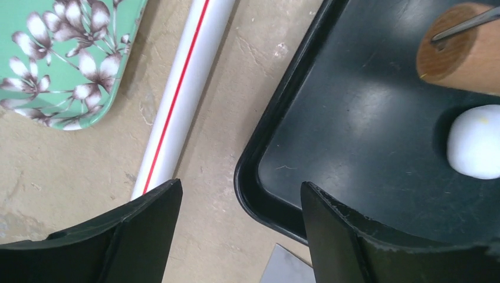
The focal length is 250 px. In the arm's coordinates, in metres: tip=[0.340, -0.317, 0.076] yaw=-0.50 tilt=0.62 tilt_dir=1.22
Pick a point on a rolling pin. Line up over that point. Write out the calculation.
Rolling pin: pixel (459, 62)
Going straight down, the gripper lands at: (249, 162)
Gap right in the picture ≈ 0.087 m
Gap up in the picture ≈ 0.066 m
Picture right, in the arm's axes = (cos(yaw), sin(yaw)) = (cos(-0.50), sin(-0.50)) = (0.878, -0.479)
Picture up, in the arm's axes = (-sin(yaw), cos(yaw)) = (0.479, 0.878)
Move = gap right · picture right + gap up · picture up = 0.087 · (0.878, -0.479) + 0.066 · (0.479, 0.878) = (0.108, 0.016) m
Target = tip + move = (0.340, -0.317) + (0.108, 0.016) = (0.448, -0.301) m
Distance to move = √(0.108² + 0.016²) = 0.109 m
Lined up to begin with (within 0.02 m)? 0.109 ≥ 0.02, so no
